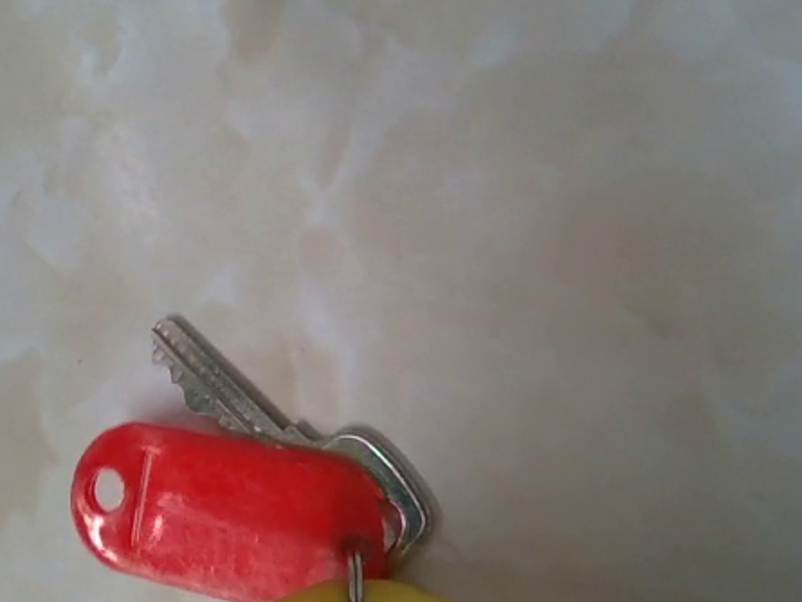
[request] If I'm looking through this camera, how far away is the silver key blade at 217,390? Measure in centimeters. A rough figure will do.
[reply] 11 cm.
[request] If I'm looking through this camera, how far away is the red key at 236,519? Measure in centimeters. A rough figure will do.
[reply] 10 cm.
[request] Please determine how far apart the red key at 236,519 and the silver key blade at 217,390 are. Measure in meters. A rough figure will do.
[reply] 0.02 m.
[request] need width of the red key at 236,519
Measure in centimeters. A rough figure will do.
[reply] 2 cm.
